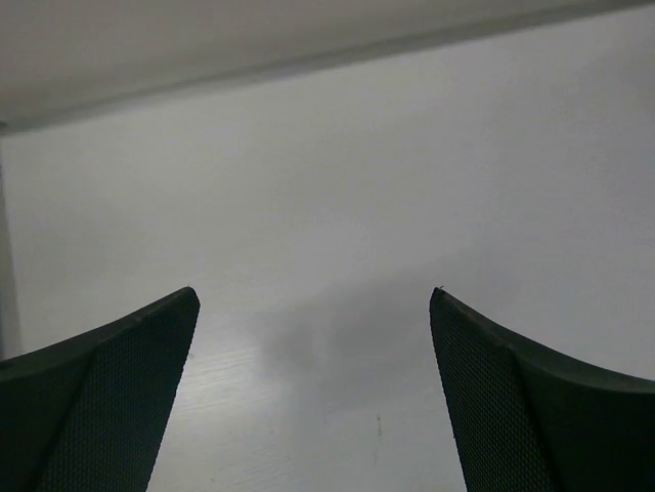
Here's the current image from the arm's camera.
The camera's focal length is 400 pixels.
Q1. Farther one, the point at x=58, y=372 or the point at x=368, y=256?
(A) the point at x=368, y=256 (B) the point at x=58, y=372
A1. A

Q2. What depth does the camera see the point at x=305, y=399 at?
(A) 40 centimetres (B) 78 centimetres
A2. A

Q3. Tell me how far into the scene the point at x=455, y=150 sits, measured from the camera.
(A) 48 centimetres (B) 78 centimetres (C) 29 centimetres
A3. A

Q4. does the camera sit more than 35 centimetres from the point at x=201, y=111
(A) Yes (B) No
A4. A

